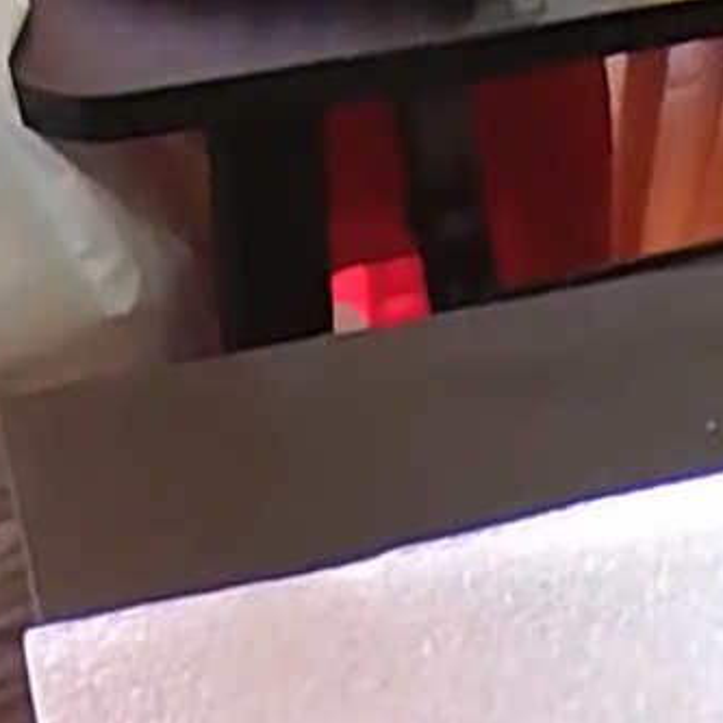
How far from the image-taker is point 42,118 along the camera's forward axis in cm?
46.3

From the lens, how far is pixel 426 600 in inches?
11.20

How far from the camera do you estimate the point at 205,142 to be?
0.458 meters

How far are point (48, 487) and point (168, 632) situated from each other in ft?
0.713

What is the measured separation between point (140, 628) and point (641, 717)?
87 mm

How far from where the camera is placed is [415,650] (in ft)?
0.905

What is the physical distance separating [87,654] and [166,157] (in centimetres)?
21.8

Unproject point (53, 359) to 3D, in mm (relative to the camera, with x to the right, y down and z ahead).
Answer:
(-87, -1, 455)

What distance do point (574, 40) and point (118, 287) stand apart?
15.1 centimetres

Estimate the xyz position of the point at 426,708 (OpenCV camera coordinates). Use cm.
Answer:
(1.1, 5.7, 26.5)

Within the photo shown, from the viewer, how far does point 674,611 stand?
0.284 metres

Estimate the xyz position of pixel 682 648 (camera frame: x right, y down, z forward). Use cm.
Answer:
(5.5, 4.9, 27.8)

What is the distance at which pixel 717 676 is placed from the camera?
27.2 cm

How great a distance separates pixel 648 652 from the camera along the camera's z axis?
0.278 meters

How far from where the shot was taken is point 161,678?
0.896ft

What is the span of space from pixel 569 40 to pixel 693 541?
21.7 cm

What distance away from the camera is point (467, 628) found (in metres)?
0.279

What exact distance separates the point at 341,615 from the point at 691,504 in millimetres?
69
